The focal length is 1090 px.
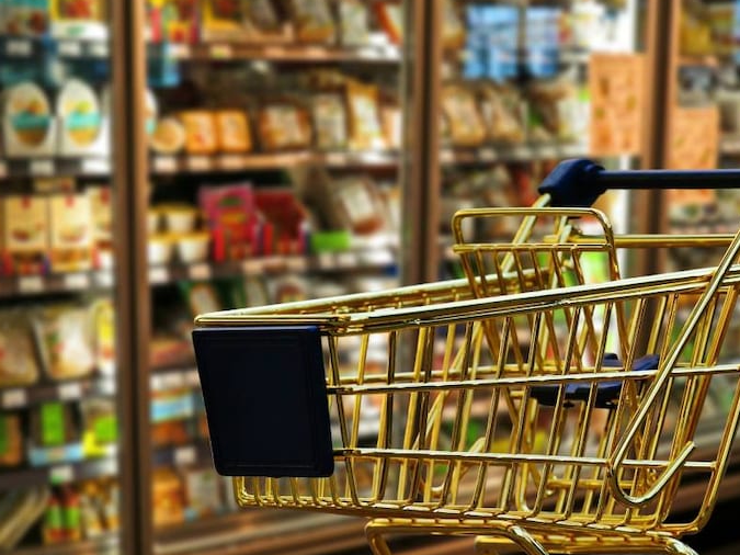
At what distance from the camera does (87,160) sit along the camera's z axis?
2798mm

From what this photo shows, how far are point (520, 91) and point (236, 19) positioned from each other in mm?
1119

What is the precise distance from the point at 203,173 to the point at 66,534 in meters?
1.10

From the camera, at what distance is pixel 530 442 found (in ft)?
4.04

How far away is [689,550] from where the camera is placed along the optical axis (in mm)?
1038

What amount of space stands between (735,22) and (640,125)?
0.77 metres

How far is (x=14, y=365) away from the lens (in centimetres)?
284

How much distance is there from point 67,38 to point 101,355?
0.86 meters

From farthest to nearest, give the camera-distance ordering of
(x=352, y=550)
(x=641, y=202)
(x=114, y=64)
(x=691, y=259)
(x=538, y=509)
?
1. (x=691, y=259)
2. (x=641, y=202)
3. (x=352, y=550)
4. (x=114, y=64)
5. (x=538, y=509)

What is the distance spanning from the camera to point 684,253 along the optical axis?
14.4 ft

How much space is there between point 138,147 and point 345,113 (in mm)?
871

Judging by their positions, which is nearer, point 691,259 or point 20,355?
point 20,355

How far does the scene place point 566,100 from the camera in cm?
375

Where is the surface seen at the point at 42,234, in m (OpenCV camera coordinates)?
(-0.86, -0.11, 2.83)

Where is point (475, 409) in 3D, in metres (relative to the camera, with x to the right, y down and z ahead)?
(0.34, 0.42, 3.52)

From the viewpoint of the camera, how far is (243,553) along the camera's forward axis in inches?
115

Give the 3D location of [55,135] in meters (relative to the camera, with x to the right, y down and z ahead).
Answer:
(-0.83, -0.37, 2.82)

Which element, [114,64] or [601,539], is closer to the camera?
[601,539]

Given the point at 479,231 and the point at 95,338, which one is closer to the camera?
the point at 95,338

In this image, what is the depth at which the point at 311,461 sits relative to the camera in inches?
36.3

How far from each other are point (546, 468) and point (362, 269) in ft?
8.36

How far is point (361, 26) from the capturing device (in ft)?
10.8

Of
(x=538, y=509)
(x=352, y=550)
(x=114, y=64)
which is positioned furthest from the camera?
(x=352, y=550)
